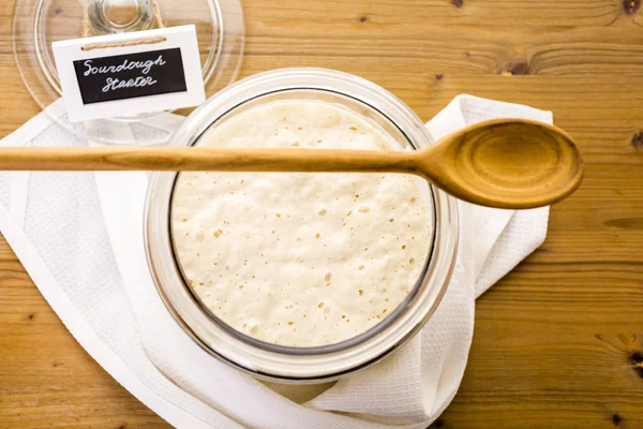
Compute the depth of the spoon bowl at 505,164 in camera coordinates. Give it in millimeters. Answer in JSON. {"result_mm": 481}
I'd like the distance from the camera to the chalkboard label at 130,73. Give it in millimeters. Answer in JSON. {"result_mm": 580}
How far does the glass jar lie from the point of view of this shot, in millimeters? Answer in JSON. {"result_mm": 505}
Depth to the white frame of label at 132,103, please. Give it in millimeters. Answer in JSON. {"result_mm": 582}
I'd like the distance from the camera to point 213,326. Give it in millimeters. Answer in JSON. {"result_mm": 506}
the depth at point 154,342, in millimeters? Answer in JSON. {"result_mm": 558}
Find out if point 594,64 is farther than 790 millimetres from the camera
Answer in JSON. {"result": false}
